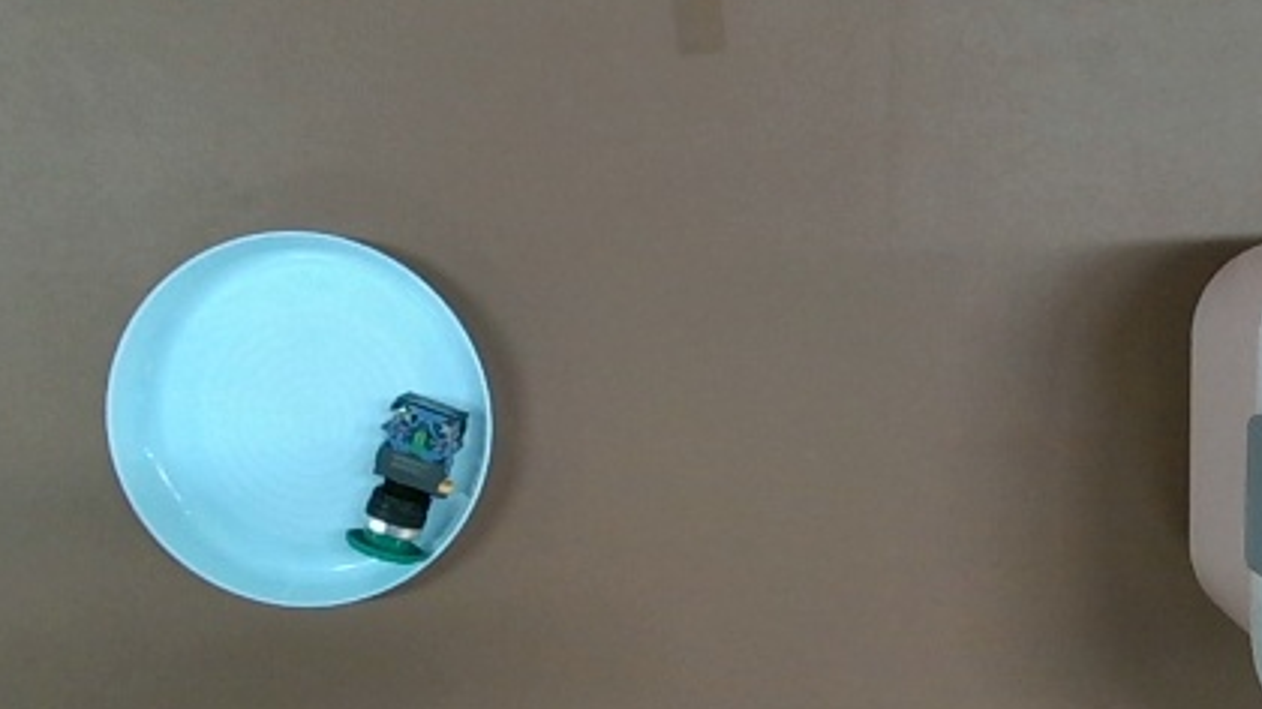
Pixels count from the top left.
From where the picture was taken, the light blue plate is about 0.573 metres away.
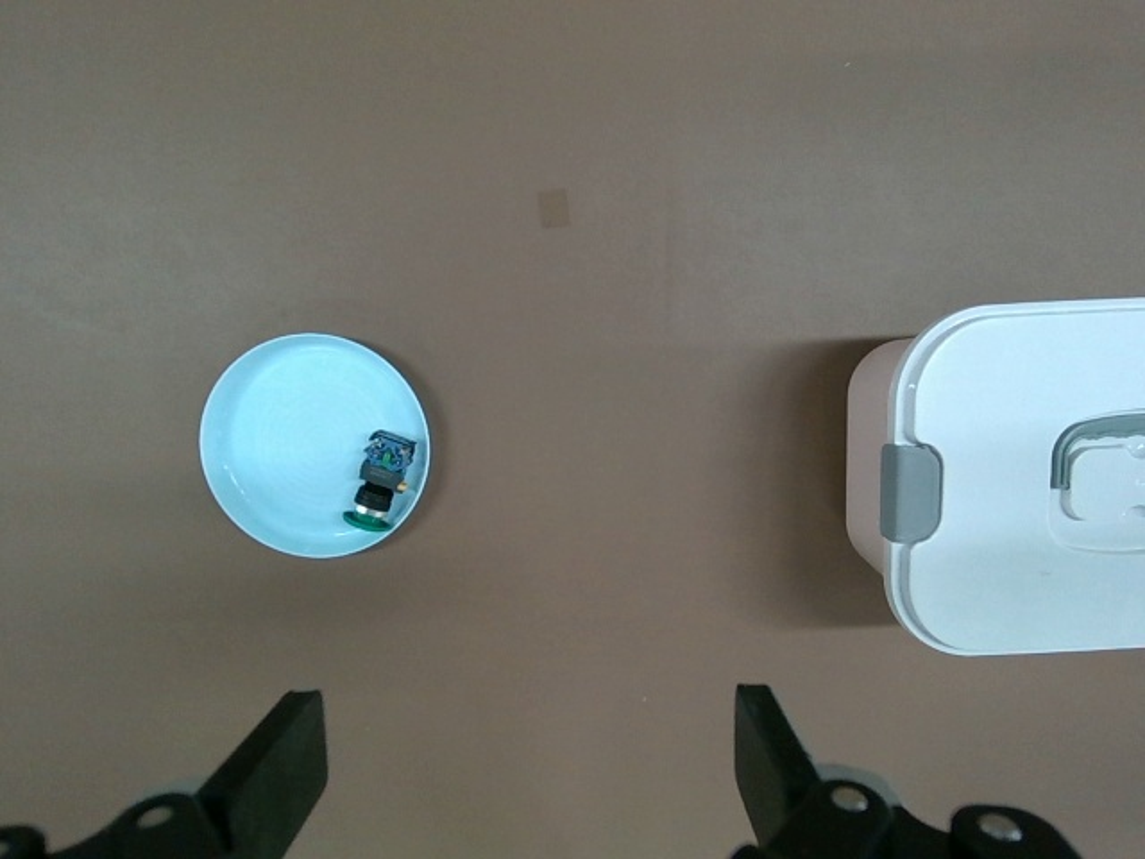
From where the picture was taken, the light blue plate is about 0.572 metres away.
